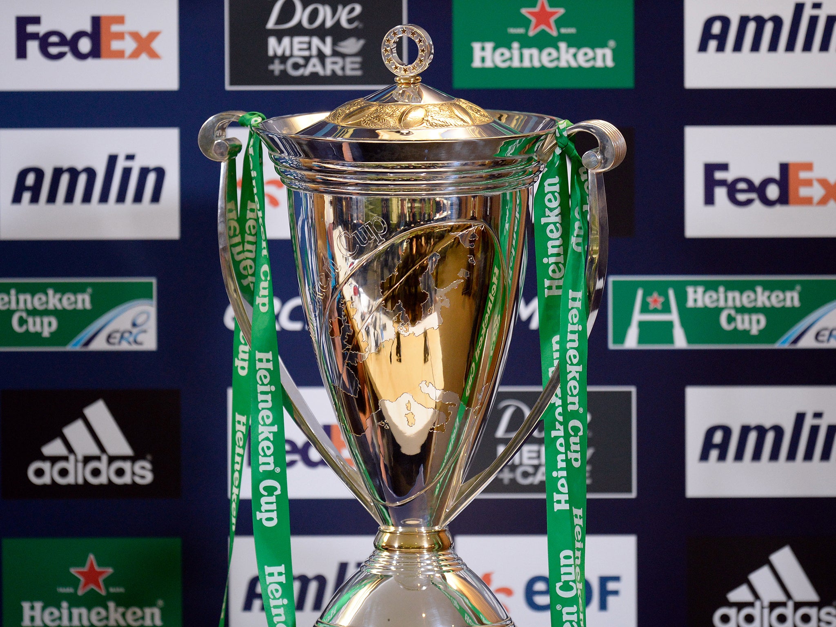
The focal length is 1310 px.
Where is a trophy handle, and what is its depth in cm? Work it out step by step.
Location: (244, 308)
Edge pixels: (201, 128), (378, 523)
Span in the image = sqrt((378 - 201)^2 + (523 - 128)^2) = 433 px
True span ≈ 42.3 cm
Distance from the camera = focal length * true span / span in the image = 1310 * 42.3 / 433 = 128.0 cm
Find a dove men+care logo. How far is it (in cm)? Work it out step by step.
Location: (532, 452)
Edge pixels: (474, 452), (634, 441)
Span in the image = sqrt((634 - 474)^2 + (452 - 441)^2) = 160 px
True span ≈ 19.5 cm
Distance from the camera = focal length * true span / span in the image = 1310 * 19.5 / 160 = 159.7 cm
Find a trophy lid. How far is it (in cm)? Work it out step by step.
Location: (408, 105)
Edge pixels: (294, 133), (518, 130)
Span in the image = sqrt((518 - 294)^2 + (133 - 130)^2) = 224 px
True span ≈ 21.2 cm
Distance from the camera = focal length * true span / span in the image = 1310 * 21.2 / 224 = 124.0 cm
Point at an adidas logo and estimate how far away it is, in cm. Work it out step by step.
Location: (93, 447)
Edge pixels: (29, 464), (148, 461)
Span in the image = sqrt((148 - 29)^2 + (464 - 461)^2) = 119 px
True span ≈ 14.4 cm
Distance from the camera = focal length * true span / span in the image = 1310 * 14.4 / 119 = 158.5 cm
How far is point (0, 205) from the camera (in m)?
1.570
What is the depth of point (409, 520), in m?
1.266
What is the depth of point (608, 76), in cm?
156.0
